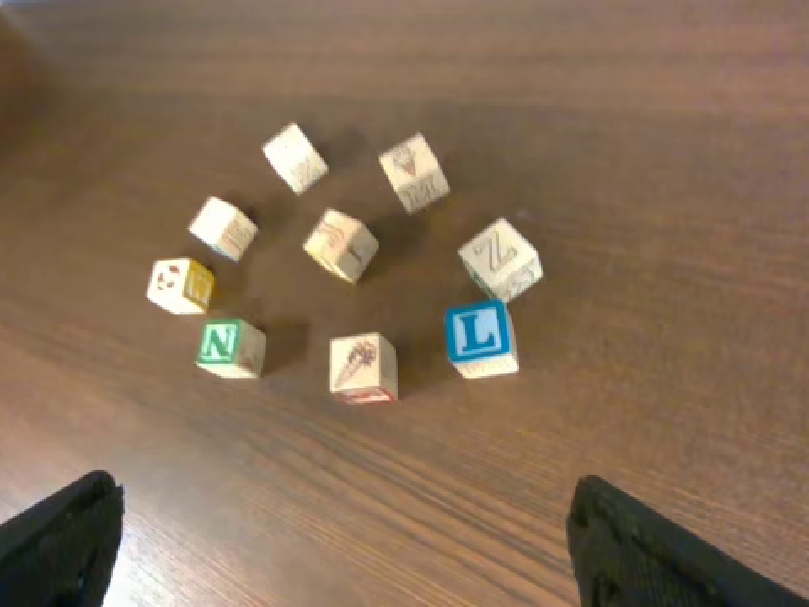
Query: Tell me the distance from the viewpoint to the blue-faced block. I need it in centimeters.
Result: 28 cm.
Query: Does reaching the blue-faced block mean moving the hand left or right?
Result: Right.
